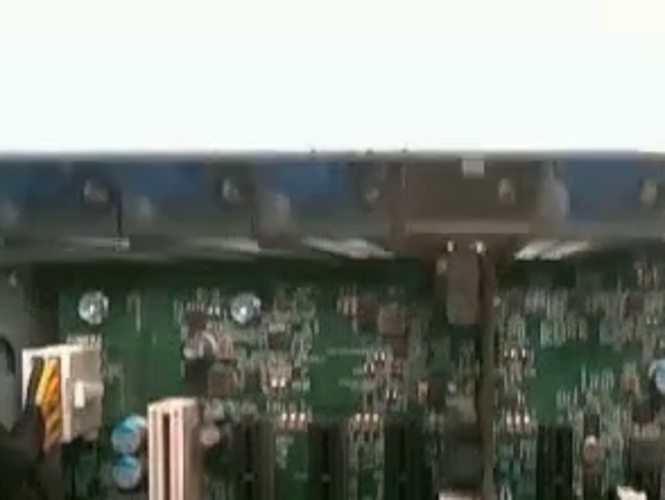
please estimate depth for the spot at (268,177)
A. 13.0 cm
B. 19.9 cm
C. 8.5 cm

A

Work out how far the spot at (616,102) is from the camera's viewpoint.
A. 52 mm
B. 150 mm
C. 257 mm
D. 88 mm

D

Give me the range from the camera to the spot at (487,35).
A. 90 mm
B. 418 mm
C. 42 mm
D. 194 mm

A

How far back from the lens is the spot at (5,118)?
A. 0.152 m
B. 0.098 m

B

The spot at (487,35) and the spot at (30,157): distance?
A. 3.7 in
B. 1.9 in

B

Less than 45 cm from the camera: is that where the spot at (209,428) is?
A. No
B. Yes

B

